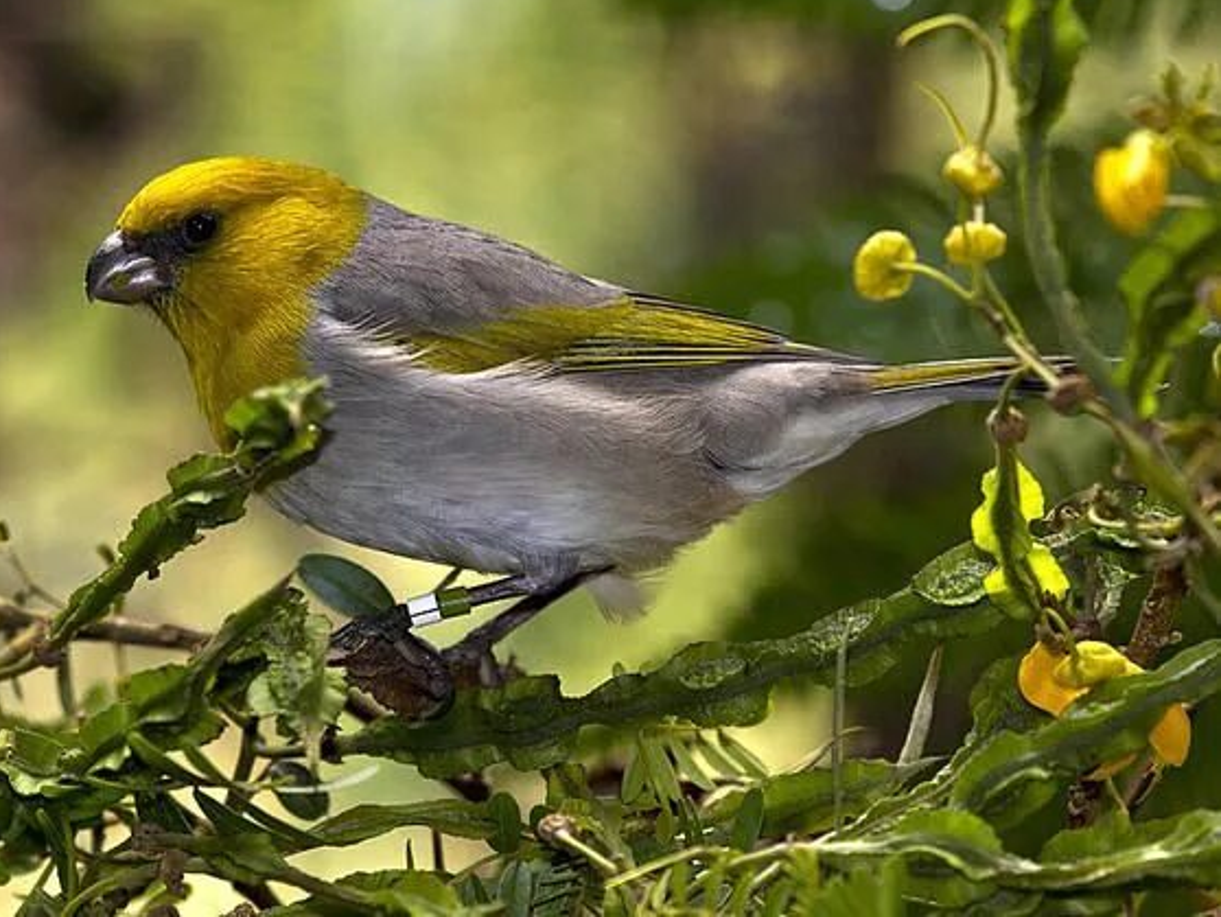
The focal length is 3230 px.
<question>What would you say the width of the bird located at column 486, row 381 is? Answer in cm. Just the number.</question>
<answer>7.0</answer>
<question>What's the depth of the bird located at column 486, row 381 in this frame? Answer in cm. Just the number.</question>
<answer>57.5</answer>
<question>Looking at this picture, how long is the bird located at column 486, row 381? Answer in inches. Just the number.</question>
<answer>6.5</answer>
